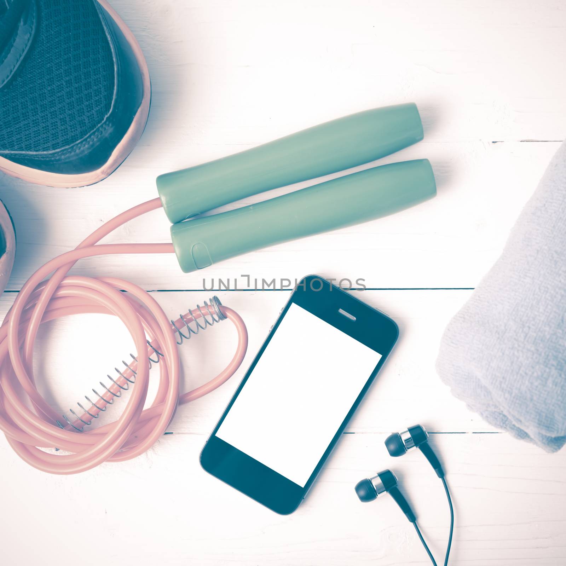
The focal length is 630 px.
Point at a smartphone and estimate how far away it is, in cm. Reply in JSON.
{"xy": [299, 394], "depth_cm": 32.2}
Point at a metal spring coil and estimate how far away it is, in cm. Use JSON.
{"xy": [131, 370], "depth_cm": 30.9}
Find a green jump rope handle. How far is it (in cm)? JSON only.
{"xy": [290, 160], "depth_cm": 29.2}
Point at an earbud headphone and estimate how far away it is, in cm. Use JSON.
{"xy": [413, 442], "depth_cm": 31.3}
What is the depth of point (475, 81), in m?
0.312
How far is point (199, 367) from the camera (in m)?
0.324
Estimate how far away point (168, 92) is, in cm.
31.3
